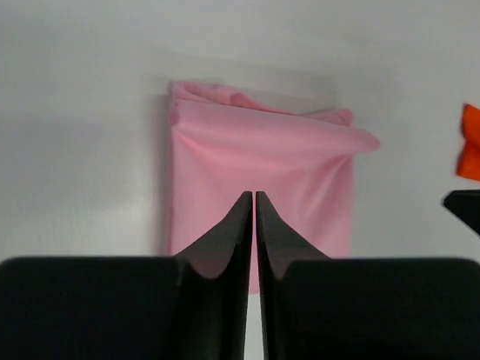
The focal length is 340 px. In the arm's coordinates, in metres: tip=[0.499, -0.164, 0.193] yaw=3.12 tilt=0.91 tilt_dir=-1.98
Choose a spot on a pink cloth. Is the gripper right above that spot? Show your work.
Pink cloth: at (234, 146)
Where the gripper would land: (172, 165)
Gap right in the image ≈ 0.058 m
Gap up in the image ≈ 0.015 m
Image right, in the arm's axes = (cos(yaw), sin(yaw)) = (cos(3.12), sin(3.12)) = (-1.000, 0.022)
Image up, in the arm's axes = (-sin(yaw), cos(yaw)) = (-0.022, -1.000)
Move = gap right * image right + gap up * image up = 0.058 * (-1.000, 0.022) + 0.015 * (-0.022, -1.000) = (-0.058, -0.014) m
Target = tip + move = (0.499, -0.164) + (-0.058, -0.014) = (0.441, -0.178) m
Length of the move = sqrt((-0.058)^2 + (-0.014)^2) = 0.060 m
Lined up (within 0.02 m)? 0.060 >= 0.02, so no
